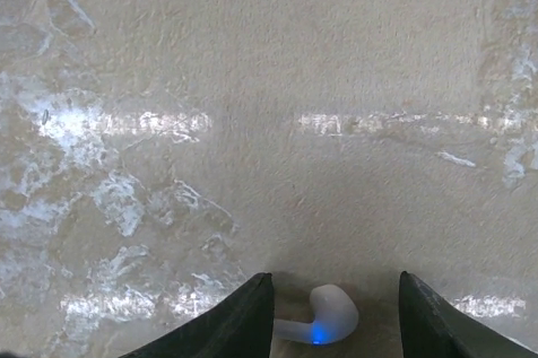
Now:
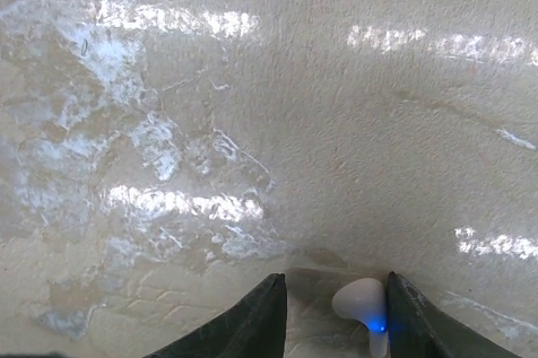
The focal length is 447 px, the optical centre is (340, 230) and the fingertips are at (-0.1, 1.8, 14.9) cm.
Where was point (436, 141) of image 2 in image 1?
[386, 169]
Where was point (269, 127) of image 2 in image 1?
[228, 172]
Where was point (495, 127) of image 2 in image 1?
[436, 150]
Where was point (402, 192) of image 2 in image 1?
[361, 220]
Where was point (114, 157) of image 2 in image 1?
[76, 219]
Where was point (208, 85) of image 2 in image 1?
[167, 140]
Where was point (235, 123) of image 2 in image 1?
[195, 173]
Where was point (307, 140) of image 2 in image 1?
[266, 181]
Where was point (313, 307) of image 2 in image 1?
[290, 347]
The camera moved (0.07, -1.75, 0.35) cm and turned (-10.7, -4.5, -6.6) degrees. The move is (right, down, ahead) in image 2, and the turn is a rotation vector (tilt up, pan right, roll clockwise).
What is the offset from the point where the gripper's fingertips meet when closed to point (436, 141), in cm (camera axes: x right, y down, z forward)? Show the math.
Match in image 1: (386, 169)
Lens distortion: small
With the camera's turn undone = (386, 169) rotated by (10.7, 4.5, 6.6) degrees = (437, 88)
Shift in y = 88 - 141 = -53 px
Pixels from centre = 88 - 230 = -142 px
Depth = (focal length · move down - pixels from centre · move ahead) / shift = (447 · (-1.75) - (-142) · 0.35) / (-53) = (-782.25 - (-49.7)) / (-53) = -732.55 / (-53) = 13.8 cm
Right of the camera = (x - centre x) · depth / focal length = (436 - 340) · 13.8 / 447 = 3.0 cm
Down from the camera = (y - centre y) · depth / focal length = (141 - 230) · 13.8 / 447 = -2.7 cm
From the fingertips = (right, down, depth) - fingertips = (3.0, -2.7, 13.8) - (-0.1, 1.8, 14.9) = (3.1, -4.5, -1.1) cm
Between the fingers? no
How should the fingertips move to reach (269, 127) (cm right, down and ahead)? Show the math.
Match in image 1: (228, 172)
Lens distortion: small
With the camera's turn undone = (228, 172) rotated by (10.7, 4.5, 6.6) degrees = (273, 75)
Shift in y = 75 - 127 = -52 px
Pixels from centre = 75 - 230 = -155 px
Depth = (focal length · move down - pixels from centre · move ahead) / shift = (447 · (-1.75) - (-155) · 0.35) / (-52) = (-782.25 - (-54.25)) / (-52) = -728 / (-52) = 14.0 cm
Right of the camera = (x - centre x) · depth / focal length = (269 - 340) · 14.0 / 447 = -2.2 cm
Down from the camera = (y - centre y) · depth / focal length = (127 - 230) · 14.0 / 447 = -3.2 cm
From the fingertips = (right, down, depth) - fingertips = (-2.2, -3.2, 14.0) - (-0.1, 1.8, 14.9) = (-2.1, -5.0, -0.9) cm
Between the fingers? no
